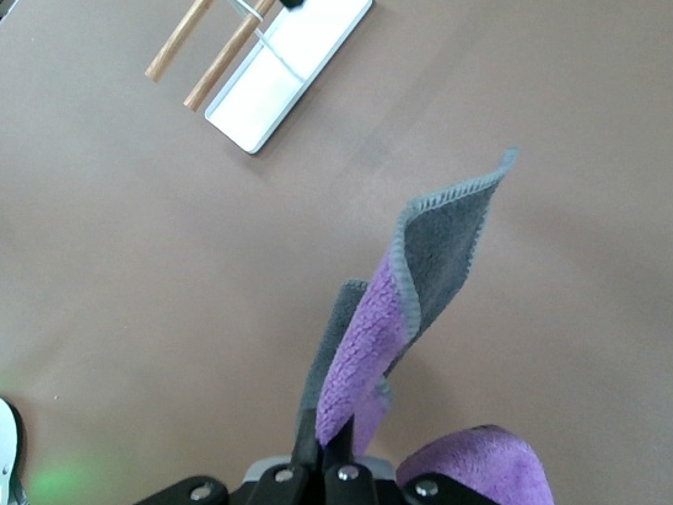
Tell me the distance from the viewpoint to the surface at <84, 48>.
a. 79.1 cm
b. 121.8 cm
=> a.
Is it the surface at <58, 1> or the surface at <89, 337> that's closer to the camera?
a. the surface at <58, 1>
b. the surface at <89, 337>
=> b.
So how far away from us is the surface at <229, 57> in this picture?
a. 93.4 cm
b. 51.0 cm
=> b.
